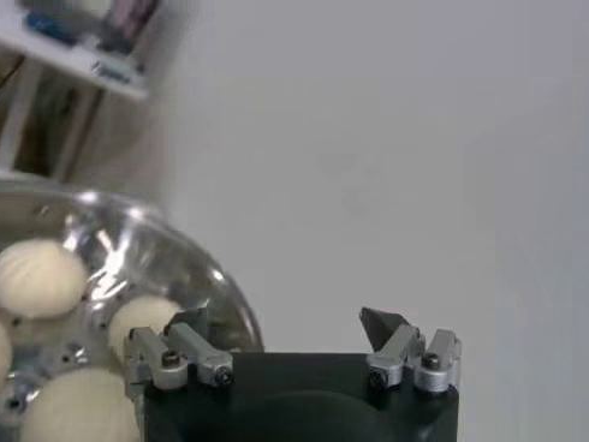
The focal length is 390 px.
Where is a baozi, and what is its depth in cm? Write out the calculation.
Position in the image: (37, 276)
Edge pixels: (37, 239), (37, 317)
Apparent size = 317 - 239 = 78 px
Actual size ≈ 6.9 cm
Distance = focal length × actual size / apparent size = 390 × 6.9 / 78 = 34.5 cm
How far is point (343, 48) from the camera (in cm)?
58.7
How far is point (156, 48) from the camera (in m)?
1.095
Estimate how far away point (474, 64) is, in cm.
42.4
